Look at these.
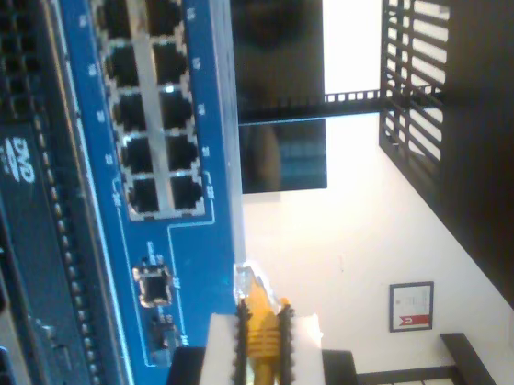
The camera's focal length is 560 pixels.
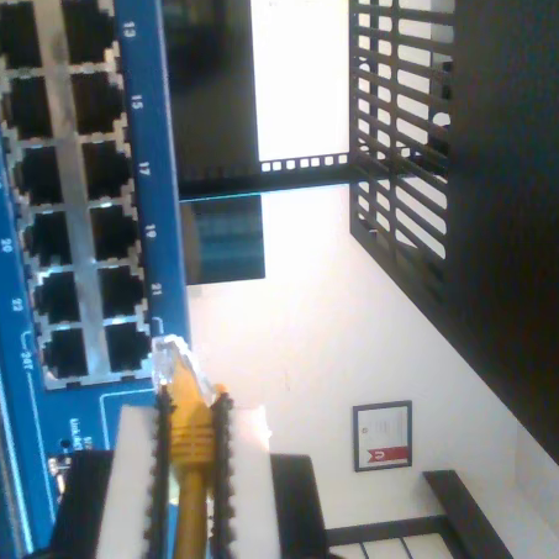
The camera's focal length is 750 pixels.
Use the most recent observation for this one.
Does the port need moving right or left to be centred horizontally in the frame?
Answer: right
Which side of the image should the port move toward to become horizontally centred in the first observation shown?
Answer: right
